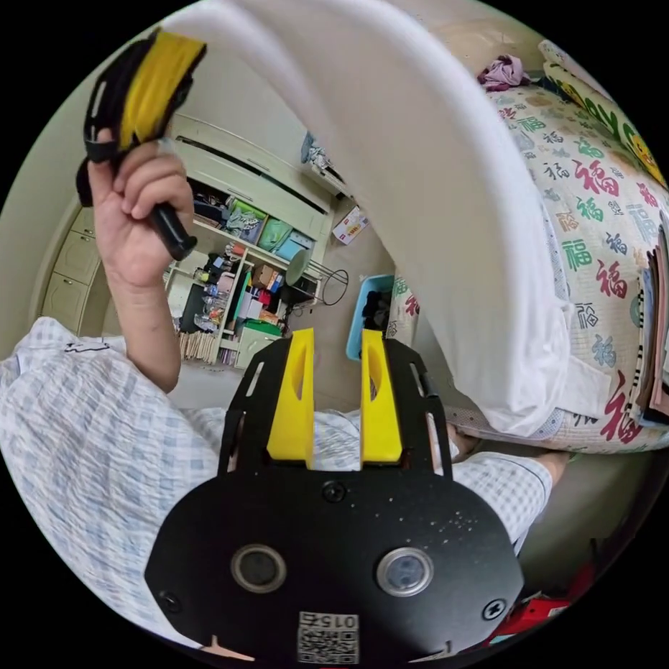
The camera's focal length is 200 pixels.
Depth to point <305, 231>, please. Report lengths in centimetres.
I'd say 259.7 centimetres.

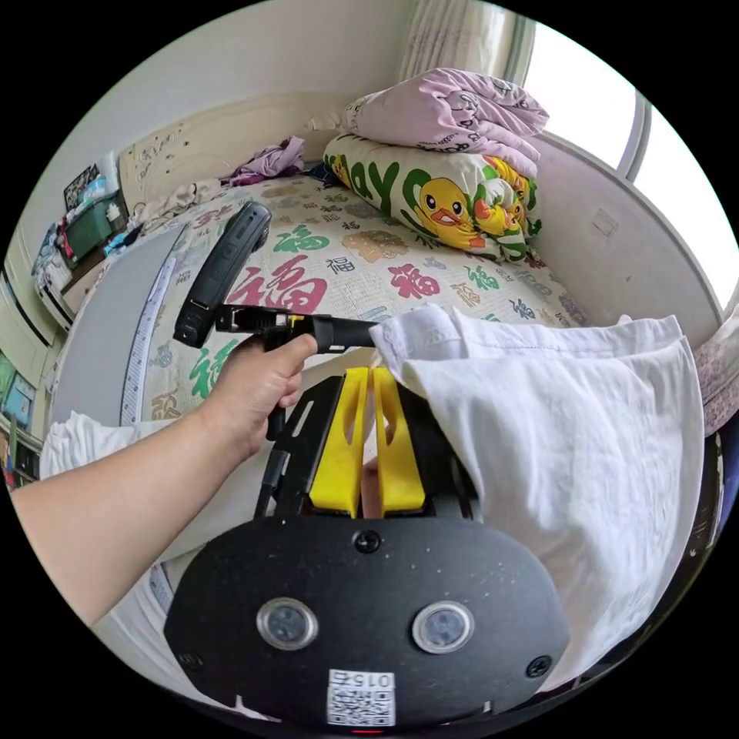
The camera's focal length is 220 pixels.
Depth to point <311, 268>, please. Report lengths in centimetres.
I'd say 52.5 centimetres.

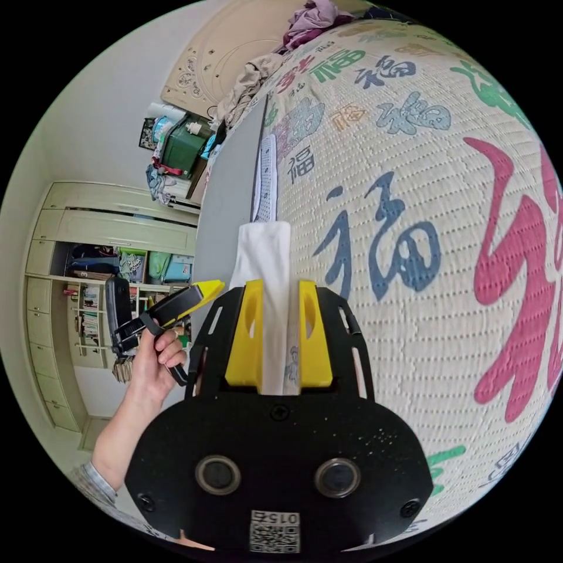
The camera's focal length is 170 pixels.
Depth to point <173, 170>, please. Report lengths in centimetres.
I'd say 119.6 centimetres.

